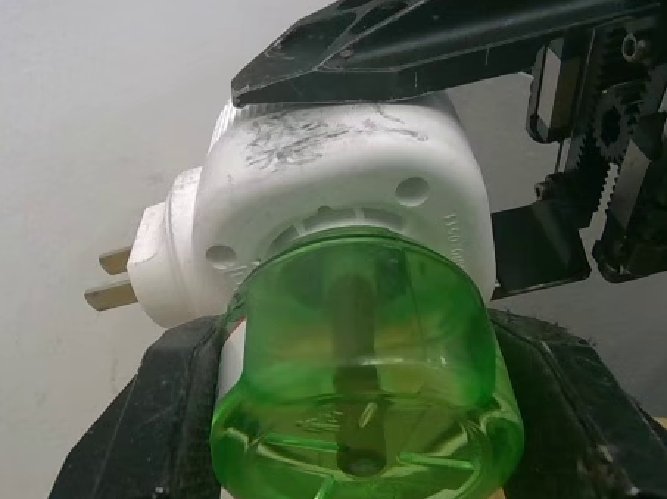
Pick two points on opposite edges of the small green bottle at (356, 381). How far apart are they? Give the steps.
Actual size ≈ 3.5 cm
Edge pixels: (220, 381), (508, 381)
Size in pixels = 508 - 220 = 288 px
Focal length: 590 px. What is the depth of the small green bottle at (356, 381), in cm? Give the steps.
Distance = focal length × actual size / size in pixels = 590 × 3.5 / 288 = 7.2 cm
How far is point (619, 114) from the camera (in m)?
0.103
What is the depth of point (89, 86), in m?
0.222
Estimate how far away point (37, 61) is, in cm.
20.3
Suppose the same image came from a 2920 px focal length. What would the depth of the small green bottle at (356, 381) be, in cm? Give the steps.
Distance = focal length × actual size / size in pixels = 2920 × 3.5 / 288 = 35.5 cm
